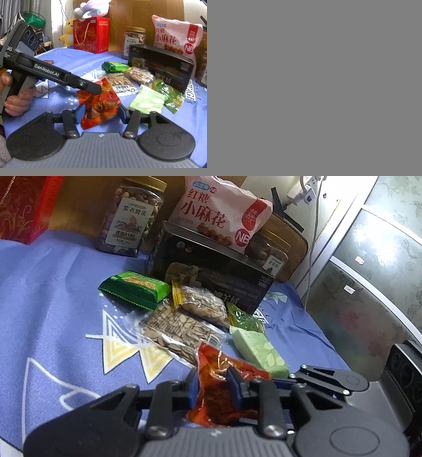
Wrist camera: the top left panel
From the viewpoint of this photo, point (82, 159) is 4 cm away.
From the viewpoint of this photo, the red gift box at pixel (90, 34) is 45 cm away.
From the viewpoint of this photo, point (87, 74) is 27 cm away.
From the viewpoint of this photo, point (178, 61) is 17 cm away.
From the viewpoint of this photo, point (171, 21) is 24 cm away.
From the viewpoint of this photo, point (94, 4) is 35 cm away.
